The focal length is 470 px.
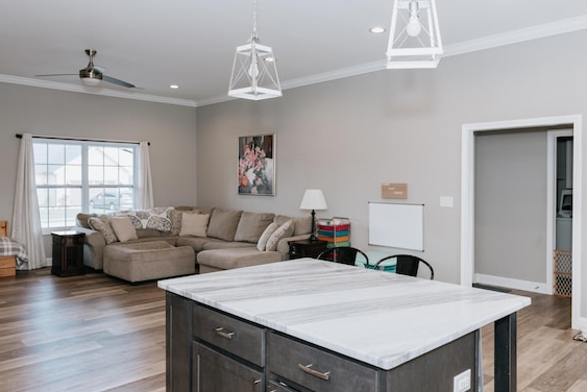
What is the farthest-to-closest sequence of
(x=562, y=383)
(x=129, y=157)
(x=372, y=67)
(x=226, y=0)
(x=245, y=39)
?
1. (x=129, y=157)
2. (x=372, y=67)
3. (x=245, y=39)
4. (x=226, y=0)
5. (x=562, y=383)

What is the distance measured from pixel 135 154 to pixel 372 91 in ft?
14.9

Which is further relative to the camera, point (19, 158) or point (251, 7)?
point (19, 158)

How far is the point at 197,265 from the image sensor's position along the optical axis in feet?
24.3

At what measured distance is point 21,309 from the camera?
4986mm

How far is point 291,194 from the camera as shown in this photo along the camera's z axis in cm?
706

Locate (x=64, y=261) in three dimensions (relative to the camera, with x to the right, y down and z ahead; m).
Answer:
(-3.22, 0.92, 6.69)

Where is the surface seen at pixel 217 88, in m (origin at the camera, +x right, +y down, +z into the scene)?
(-1.20, -1.71, 7.53)

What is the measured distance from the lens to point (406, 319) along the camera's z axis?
183cm

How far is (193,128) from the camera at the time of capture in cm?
893

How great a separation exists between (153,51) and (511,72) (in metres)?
3.82

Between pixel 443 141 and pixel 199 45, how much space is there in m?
2.85

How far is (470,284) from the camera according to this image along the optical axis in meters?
5.06

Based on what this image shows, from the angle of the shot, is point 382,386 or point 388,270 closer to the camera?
point 382,386

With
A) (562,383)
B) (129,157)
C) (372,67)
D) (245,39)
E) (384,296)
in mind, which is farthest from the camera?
(129,157)

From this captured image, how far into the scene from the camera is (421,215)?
538 cm

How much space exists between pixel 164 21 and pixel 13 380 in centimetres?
315

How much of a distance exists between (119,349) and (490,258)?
189 inches

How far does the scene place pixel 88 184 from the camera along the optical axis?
7.81 m

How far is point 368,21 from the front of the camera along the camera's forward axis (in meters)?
4.33

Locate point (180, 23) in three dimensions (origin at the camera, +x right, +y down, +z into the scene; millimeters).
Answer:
(-1042, -1598, 4421)

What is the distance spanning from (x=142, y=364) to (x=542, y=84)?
4.25 meters

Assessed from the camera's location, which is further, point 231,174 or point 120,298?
point 231,174
